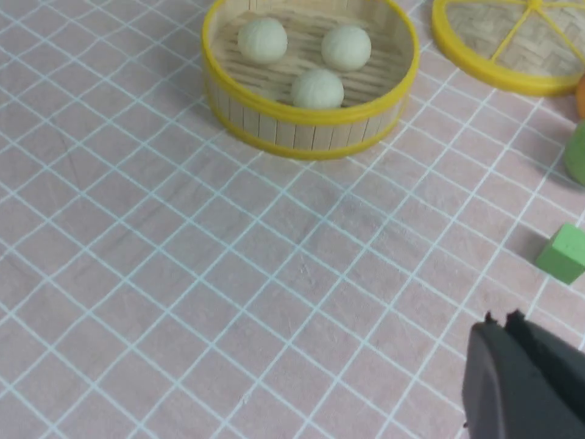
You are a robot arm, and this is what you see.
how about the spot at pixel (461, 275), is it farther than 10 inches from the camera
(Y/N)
Y
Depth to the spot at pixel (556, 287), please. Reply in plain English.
It's 19.3 inches away.
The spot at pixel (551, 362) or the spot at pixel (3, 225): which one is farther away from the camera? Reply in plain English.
That would be the spot at pixel (3, 225).
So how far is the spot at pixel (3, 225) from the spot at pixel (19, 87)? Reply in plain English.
Somewhere around 7.0 inches.
